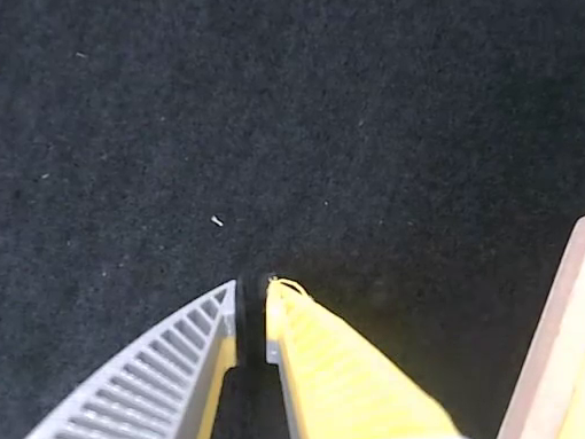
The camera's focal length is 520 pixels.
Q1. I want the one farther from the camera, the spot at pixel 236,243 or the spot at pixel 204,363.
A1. The spot at pixel 236,243

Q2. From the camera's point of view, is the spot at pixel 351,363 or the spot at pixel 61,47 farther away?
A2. The spot at pixel 61,47

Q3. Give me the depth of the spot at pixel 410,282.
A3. 5.5 inches

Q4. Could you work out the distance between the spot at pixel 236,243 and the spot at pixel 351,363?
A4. 1.9 inches

